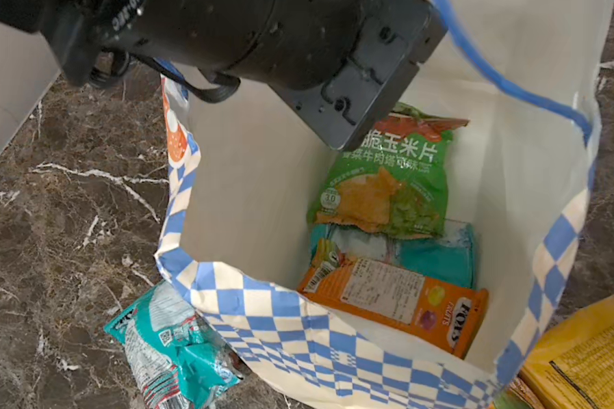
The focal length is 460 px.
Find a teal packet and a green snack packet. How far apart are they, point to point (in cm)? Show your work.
Teal packet: at (439, 258), depth ≈ 41.4 cm
Green snack packet: at (385, 187), depth ≈ 44.4 cm
Offset in the image plane ≈ 7.6 cm
Depth offset = 44.4 − 41.4 = 3.0 cm
Straight-line distance = √(offset in the image plane² + depth offset²) = √(7.6² + 3.0²) = 8.2 cm
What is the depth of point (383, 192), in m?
0.445
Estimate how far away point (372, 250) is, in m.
0.435
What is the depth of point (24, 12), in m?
0.107
